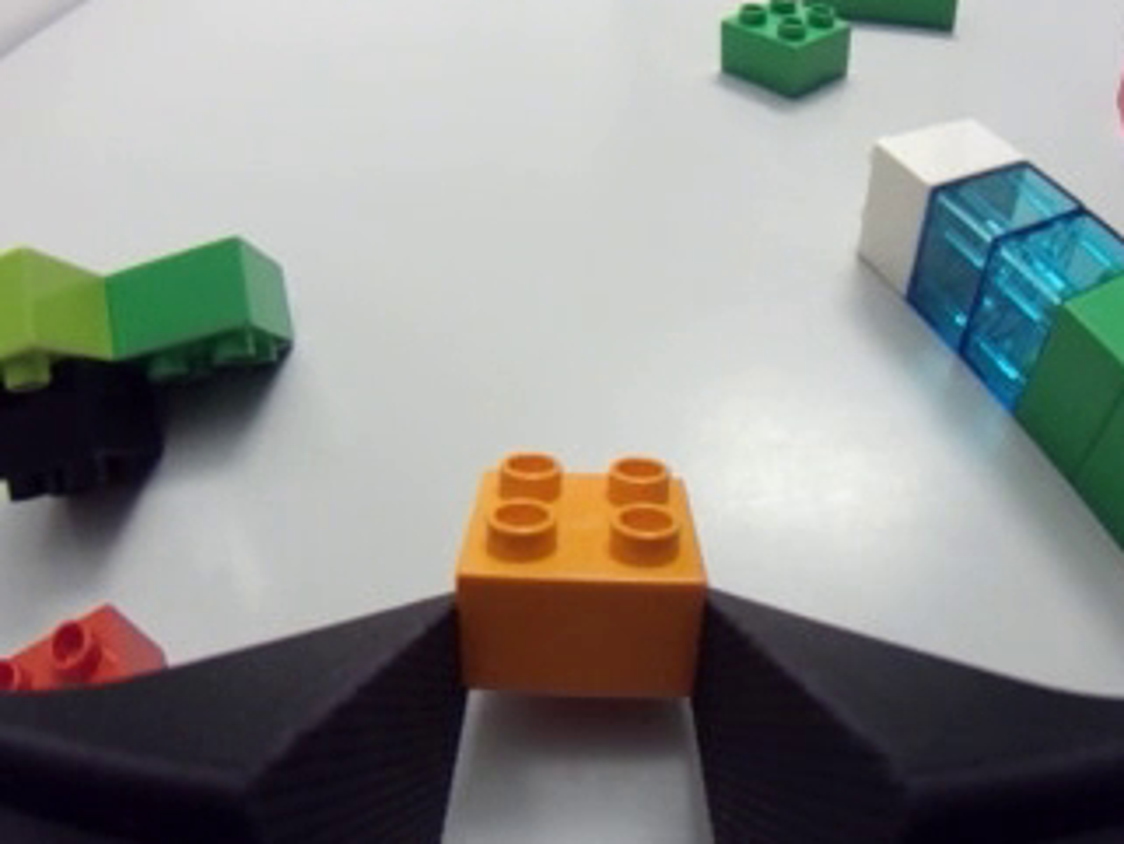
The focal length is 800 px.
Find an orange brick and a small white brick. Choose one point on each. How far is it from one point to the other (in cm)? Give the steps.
Orange brick: pixel (583, 551), depth ≈ 10.4 cm
Small white brick: pixel (940, 155), depth ≈ 15.3 cm
Offset in the image plane ≈ 10.6 cm
Depth offset = 15.3 - 10.4 = 4.9 cm
Straight-line distance = sqrt(offset in the image plane^2 + depth offset^2) = sqrt(10.6^2 + 4.9^2) = 11.7 cm
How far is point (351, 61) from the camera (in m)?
0.29
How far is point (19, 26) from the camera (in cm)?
45.3
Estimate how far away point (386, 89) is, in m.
0.26
